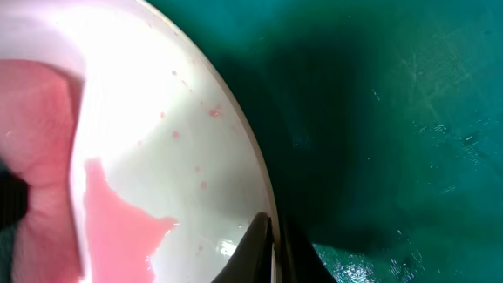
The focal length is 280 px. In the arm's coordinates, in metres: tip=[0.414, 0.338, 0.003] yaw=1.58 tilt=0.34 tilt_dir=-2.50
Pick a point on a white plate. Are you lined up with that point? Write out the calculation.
White plate: at (78, 25)
Going straight down, the gripper lands at: (278, 218)
Gap right in the image: about -0.078 m
Gap up in the image: about 0.070 m
Image right, in the arm's axes = (cos(yaw), sin(yaw)) = (cos(1.58), sin(1.58)) = (-0.009, 1.000)
Image up, in the arm's axes = (-sin(yaw), cos(yaw)) = (-1.000, -0.009)
Move = gap right * image right + gap up * image up = -0.078 * (-0.009, 1.000) + 0.070 * (-1.000, -0.009) = (-0.069, -0.079) m
Goal = tip + move = (0.414, 0.338) + (-0.069, -0.079) = (0.345, 0.259) m
Length of the move = sqrt((-0.069)^2 + (-0.079)^2) = 0.105 m
Lined up (within 0.02 m)? 0.105 >= 0.02, so no
